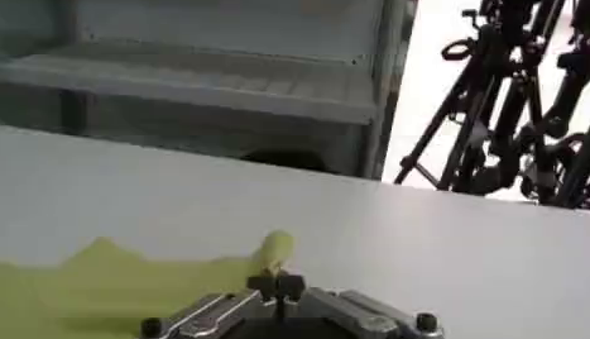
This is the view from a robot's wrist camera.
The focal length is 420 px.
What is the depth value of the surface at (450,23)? 114.3 centimetres
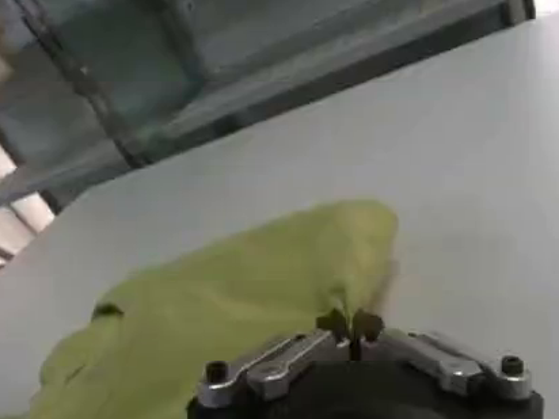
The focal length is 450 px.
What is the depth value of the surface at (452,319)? 21.6 centimetres
